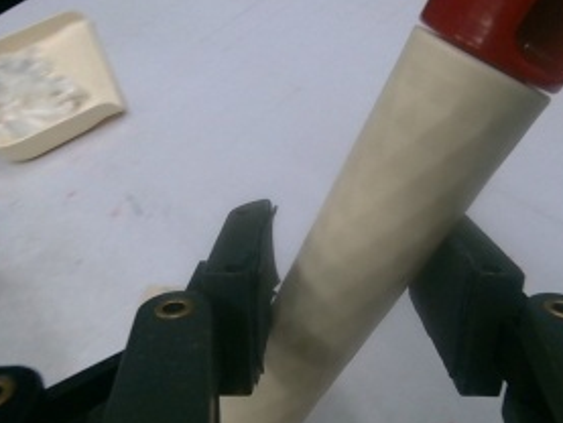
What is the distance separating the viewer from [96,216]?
288mm

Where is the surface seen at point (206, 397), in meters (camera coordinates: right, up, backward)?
(-0.009, -0.022, -0.053)

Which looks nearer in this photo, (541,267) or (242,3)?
(541,267)

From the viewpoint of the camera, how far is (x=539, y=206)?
0.715 feet

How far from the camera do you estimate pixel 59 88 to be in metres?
0.352

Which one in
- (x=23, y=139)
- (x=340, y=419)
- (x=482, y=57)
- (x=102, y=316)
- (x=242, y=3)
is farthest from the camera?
(x=242, y=3)

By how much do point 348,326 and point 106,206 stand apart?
0.786 feet

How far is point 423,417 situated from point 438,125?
0.488 feet

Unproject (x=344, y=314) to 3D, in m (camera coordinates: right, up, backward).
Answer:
(0.013, -0.020, -0.087)

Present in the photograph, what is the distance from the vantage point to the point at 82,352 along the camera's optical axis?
0.232m

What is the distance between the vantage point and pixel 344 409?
184 mm

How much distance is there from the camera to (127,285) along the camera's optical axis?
0.821 ft

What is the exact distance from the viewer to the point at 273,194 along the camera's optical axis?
0.265 m

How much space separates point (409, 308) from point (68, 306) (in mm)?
186

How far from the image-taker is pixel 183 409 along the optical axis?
5.1 cm

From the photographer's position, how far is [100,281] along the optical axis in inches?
10.10

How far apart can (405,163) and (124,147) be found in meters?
0.286

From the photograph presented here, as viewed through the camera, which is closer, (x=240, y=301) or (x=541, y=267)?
(x=240, y=301)

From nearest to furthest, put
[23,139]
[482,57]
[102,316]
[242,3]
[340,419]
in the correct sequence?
[482,57]
[340,419]
[102,316]
[23,139]
[242,3]

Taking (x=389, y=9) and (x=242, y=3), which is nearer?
(x=389, y=9)

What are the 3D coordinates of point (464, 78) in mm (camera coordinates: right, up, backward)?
(27, 20, -64)

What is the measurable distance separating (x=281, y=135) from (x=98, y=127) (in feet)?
0.487

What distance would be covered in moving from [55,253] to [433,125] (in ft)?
0.876
